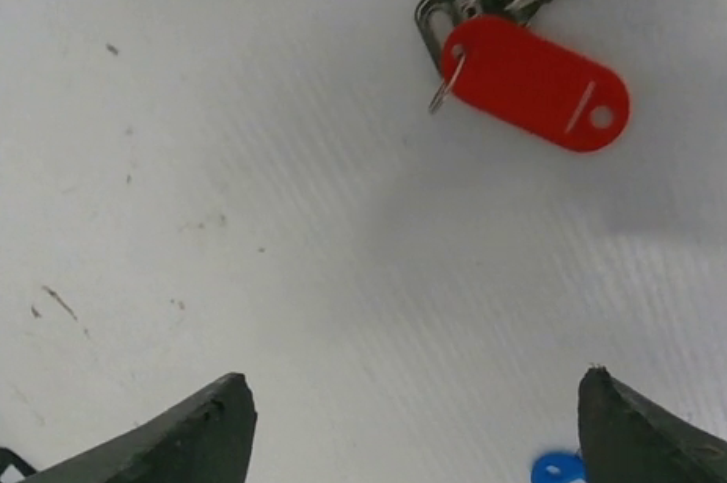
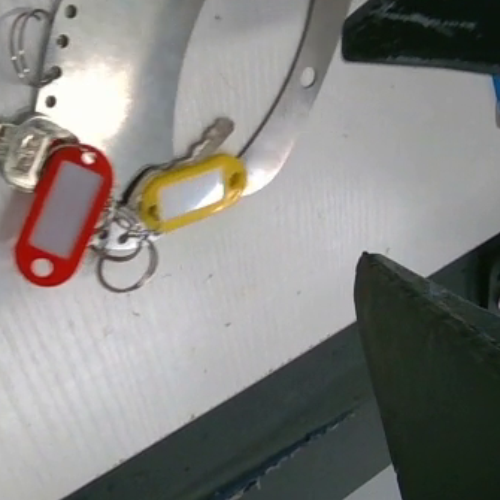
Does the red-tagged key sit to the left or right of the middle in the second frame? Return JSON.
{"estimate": "left"}
